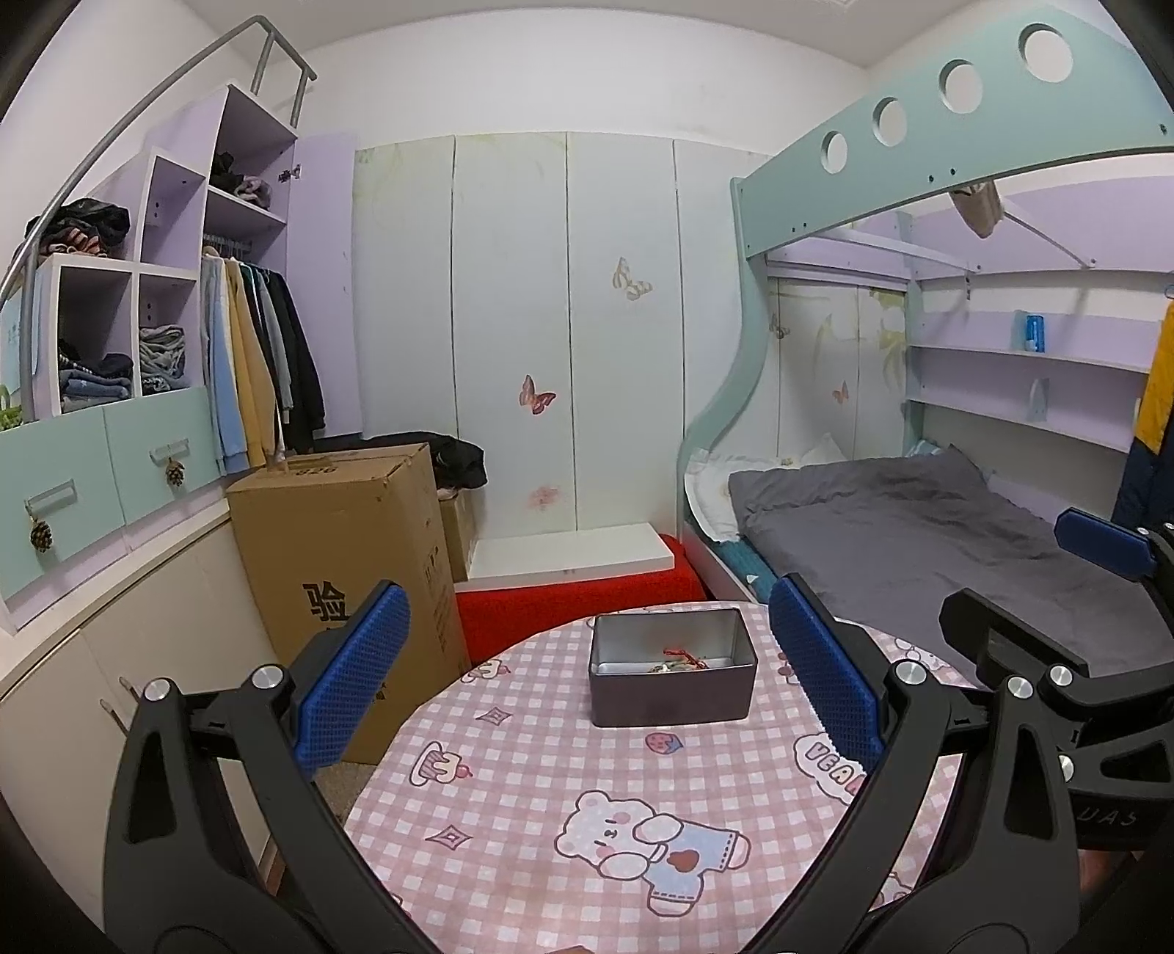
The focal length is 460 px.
When it comes to actual width, the wider of the white board @ (621,190) and the dark grey metal box @ (629,697) is the white board.
The side of the image the tall cardboard box @ (323,528) must move toward to reach the dark grey metal box @ (629,697) is the right.
In this photo, the way the pink checked cloth @ (519,826) must go, left or right, to reach the tall cardboard box @ (323,528) is left.
